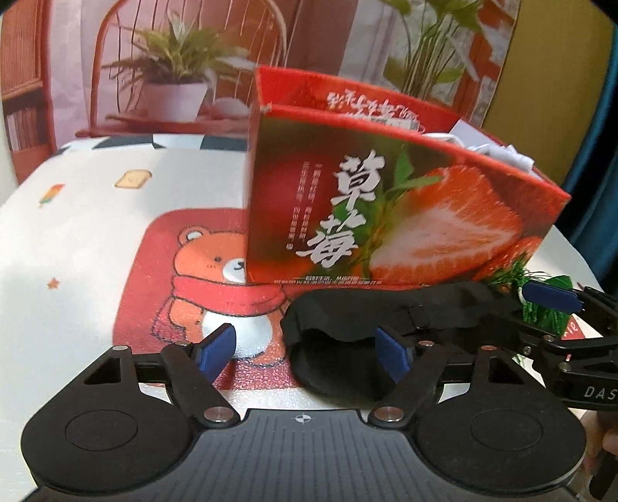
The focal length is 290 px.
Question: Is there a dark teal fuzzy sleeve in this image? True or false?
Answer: False

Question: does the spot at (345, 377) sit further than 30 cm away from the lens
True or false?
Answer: False

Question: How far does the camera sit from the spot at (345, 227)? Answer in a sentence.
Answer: It's about 18.4 cm away.

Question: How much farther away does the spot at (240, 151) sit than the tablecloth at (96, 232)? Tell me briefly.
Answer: Roughly 16.8 cm.

